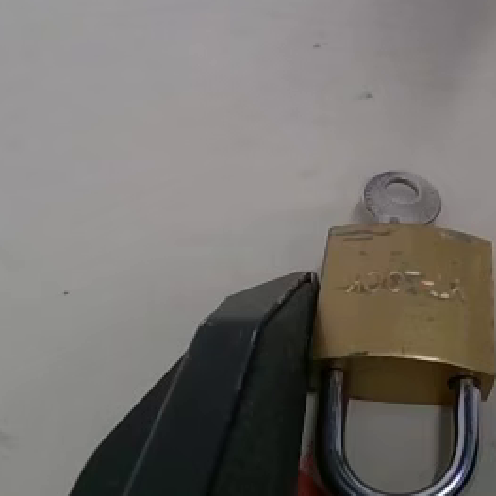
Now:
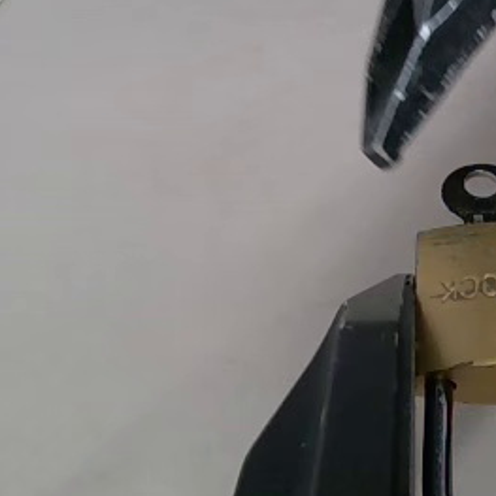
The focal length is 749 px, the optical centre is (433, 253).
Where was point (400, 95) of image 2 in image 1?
moved
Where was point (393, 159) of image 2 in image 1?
moved
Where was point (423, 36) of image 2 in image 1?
moved
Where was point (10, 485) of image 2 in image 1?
out of view
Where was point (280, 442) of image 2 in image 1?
on the gripper
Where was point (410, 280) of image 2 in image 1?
on the gripper
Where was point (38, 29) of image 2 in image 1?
out of view
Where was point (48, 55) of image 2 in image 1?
out of view
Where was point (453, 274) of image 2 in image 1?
moved
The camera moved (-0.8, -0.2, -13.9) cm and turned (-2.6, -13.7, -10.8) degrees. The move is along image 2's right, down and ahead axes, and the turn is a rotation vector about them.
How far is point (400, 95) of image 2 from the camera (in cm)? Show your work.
Same point in image 1: it moved, so can't triangulate
Estimated depth ≈ 8.7 cm
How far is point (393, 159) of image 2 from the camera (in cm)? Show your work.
Same point in image 1: it moved, so can't triangulate
Estimated depth ≈ 8.8 cm
